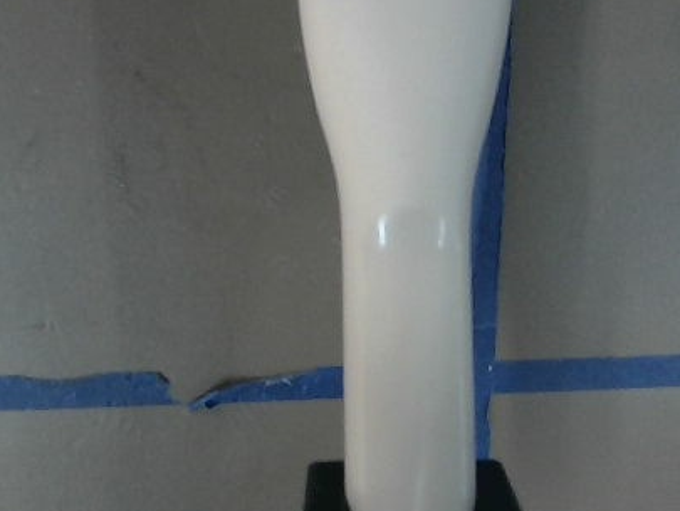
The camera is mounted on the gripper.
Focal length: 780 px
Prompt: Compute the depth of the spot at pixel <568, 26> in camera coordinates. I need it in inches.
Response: 7.5 in

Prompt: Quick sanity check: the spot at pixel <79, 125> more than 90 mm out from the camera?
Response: yes

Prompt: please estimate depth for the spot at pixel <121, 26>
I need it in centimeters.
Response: 18.3 cm

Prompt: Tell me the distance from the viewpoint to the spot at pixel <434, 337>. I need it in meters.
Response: 0.132 m

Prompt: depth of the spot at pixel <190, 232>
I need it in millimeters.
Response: 198 mm

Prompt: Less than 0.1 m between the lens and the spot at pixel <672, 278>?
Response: no

